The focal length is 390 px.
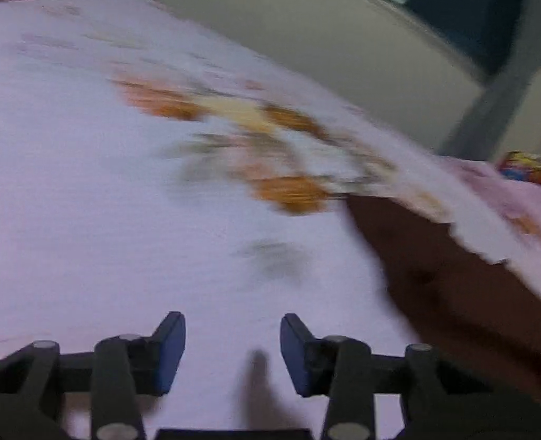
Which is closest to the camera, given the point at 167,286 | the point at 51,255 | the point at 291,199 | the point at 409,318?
the point at 51,255

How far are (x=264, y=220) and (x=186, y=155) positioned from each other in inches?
3.31

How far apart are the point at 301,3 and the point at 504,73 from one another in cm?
103.6

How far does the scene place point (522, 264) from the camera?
2.155 ft

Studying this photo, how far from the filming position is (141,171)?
0.256 m

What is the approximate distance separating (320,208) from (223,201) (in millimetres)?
112

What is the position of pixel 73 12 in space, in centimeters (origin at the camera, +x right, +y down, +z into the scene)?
(-31.1, -34.1, 51.4)

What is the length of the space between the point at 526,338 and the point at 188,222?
15.21 inches

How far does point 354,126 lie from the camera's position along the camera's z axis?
2.555ft

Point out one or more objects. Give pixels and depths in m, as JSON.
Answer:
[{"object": "garment", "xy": [455, 283], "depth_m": 0.365}]

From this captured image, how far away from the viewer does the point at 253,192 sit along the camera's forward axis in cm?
31.5

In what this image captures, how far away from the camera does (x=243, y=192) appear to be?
30.6 centimetres

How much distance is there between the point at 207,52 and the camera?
2.282 ft

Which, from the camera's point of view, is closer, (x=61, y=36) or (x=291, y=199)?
(x=291, y=199)

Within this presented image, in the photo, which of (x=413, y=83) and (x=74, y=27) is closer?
(x=74, y=27)

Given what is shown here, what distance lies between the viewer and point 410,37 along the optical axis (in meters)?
1.629

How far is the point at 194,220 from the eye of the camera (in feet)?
0.796

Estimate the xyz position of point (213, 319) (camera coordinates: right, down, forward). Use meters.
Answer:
(-0.028, 0.049, 0.187)
